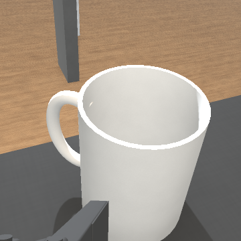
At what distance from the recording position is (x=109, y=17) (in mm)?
2702

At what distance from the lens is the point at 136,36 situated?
2.484 meters

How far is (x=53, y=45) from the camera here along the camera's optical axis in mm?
2303

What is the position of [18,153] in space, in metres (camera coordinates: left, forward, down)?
(0.097, 0.323, 0.032)

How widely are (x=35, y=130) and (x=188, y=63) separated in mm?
1148

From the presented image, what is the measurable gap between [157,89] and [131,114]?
33mm

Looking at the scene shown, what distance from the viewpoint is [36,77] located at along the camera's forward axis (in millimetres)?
2003

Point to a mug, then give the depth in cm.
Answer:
(131, 169), 19.2 cm

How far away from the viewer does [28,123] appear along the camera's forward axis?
1.706 m

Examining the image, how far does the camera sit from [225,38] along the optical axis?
8.425 feet

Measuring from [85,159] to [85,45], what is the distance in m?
2.189

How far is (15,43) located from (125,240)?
223.7 centimetres

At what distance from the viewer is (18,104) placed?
181.5 centimetres

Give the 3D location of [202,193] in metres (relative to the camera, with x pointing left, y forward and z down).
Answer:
(-0.076, 0.295, 0.068)

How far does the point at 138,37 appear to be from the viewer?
2.469 metres
